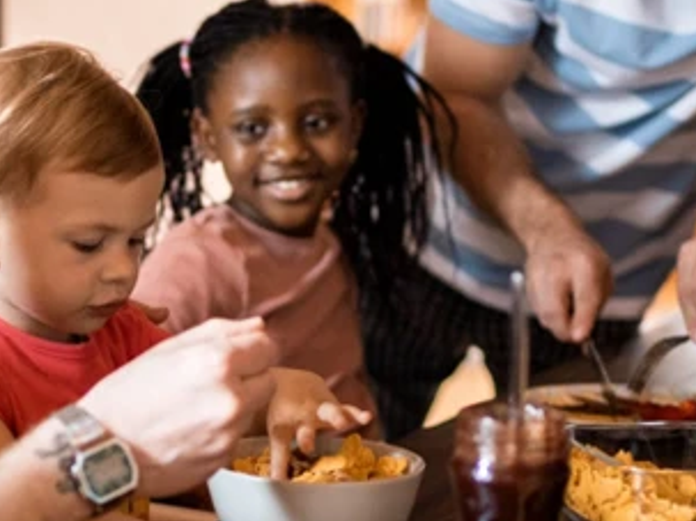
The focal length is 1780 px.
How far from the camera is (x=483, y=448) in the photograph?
1.09 m

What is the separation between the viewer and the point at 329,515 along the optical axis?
1.25 m

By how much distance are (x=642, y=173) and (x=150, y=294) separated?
0.80m

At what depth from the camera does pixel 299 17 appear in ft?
7.50

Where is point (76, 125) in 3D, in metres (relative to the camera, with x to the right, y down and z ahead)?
(-0.24, -0.12, 1.59)

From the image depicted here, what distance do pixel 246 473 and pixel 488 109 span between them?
4.01 ft

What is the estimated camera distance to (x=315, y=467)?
1.32m

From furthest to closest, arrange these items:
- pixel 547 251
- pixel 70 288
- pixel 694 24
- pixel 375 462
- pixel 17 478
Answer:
1. pixel 694 24
2. pixel 547 251
3. pixel 70 288
4. pixel 375 462
5. pixel 17 478

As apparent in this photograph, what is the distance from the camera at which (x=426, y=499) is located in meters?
1.50

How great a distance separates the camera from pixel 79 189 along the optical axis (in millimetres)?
1594

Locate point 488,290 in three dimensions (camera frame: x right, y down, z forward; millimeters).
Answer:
(203, 44, 2621)

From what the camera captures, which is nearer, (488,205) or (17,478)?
(17,478)

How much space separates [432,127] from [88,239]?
0.94m

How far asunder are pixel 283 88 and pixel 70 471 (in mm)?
1143

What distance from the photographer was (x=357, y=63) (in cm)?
234

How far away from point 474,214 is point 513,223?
1.25 feet

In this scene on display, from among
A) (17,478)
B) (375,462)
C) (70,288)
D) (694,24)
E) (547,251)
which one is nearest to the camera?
(17,478)

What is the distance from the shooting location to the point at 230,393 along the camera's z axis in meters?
1.16

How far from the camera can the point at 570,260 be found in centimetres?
191

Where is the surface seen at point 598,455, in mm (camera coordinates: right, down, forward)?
(194, 152, 1404)

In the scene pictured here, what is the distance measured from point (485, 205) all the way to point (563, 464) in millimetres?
1252

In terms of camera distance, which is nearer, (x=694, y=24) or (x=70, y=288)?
(x=70, y=288)

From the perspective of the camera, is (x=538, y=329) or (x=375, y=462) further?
(x=538, y=329)
